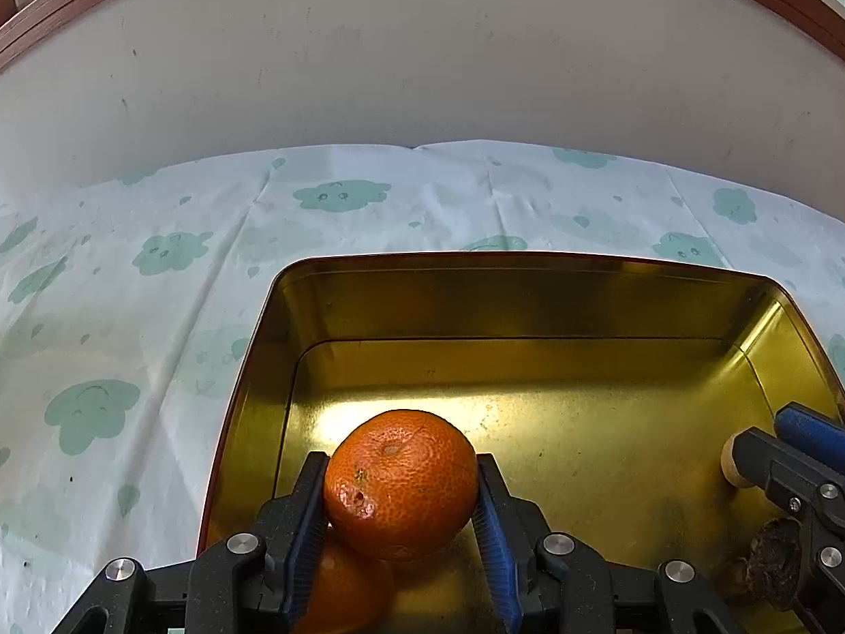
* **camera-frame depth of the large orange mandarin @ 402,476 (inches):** 4
